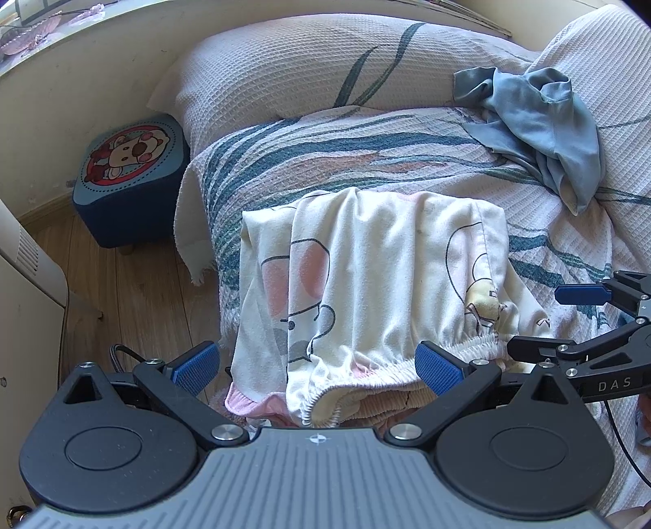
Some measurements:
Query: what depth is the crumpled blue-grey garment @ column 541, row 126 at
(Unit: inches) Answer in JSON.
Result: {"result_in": 13.0}
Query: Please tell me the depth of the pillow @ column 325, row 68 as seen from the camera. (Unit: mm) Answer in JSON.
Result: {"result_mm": 353}
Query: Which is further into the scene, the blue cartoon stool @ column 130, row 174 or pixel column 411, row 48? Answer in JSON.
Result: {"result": "blue cartoon stool @ column 130, row 174"}
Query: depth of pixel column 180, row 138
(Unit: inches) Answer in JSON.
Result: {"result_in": 21.6}
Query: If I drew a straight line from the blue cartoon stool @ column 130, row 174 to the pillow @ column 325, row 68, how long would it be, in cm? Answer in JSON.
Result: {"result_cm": 40.7}
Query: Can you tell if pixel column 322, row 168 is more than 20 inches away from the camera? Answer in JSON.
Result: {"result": false}
